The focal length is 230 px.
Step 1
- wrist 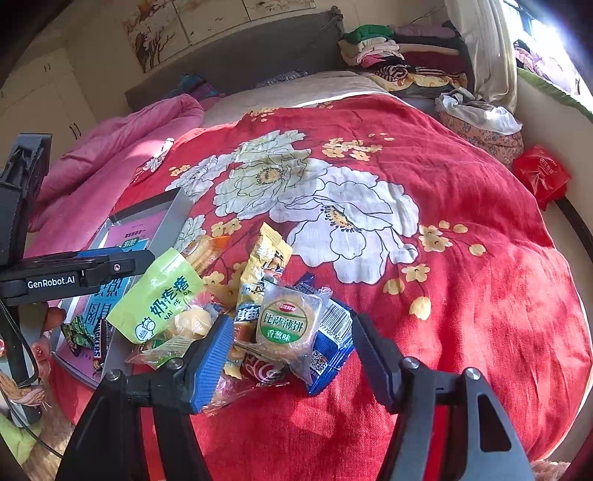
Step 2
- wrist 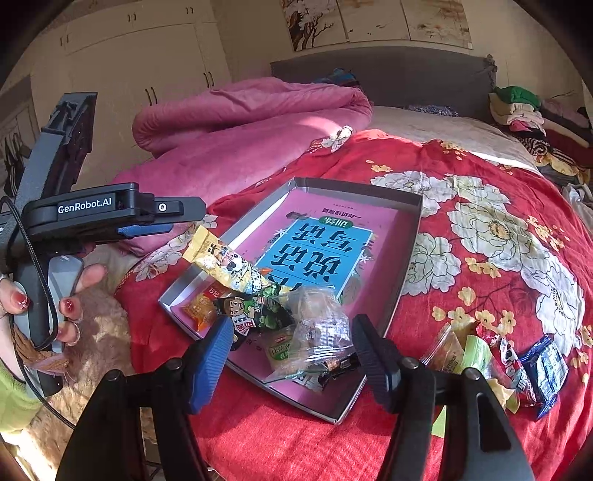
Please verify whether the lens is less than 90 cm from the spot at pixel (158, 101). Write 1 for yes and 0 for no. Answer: 0
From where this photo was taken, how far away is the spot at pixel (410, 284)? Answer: about 22.0 cm
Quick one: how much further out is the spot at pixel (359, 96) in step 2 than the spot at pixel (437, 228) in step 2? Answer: about 50.0 cm
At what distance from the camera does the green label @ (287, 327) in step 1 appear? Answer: about 11.7 cm
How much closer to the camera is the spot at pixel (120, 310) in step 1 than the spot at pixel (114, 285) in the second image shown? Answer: 22.2 cm
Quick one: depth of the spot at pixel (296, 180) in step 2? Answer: about 38.7 cm
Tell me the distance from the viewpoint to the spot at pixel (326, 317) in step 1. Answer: about 14.3 cm
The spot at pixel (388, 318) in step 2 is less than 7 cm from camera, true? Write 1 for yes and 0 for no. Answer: 0
